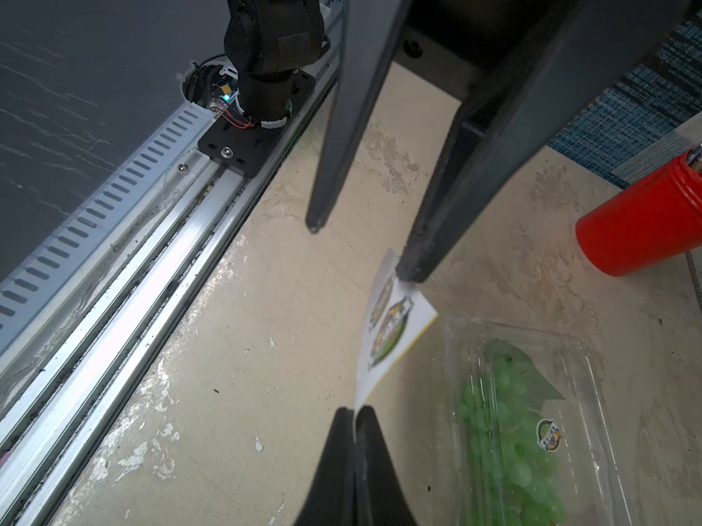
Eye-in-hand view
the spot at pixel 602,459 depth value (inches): 13.3
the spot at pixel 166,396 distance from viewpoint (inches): 9.9
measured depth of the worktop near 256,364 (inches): 11.0
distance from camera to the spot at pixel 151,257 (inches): 11.7
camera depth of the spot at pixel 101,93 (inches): 13.5
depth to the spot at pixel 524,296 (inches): 15.8
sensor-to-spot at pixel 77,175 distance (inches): 11.8
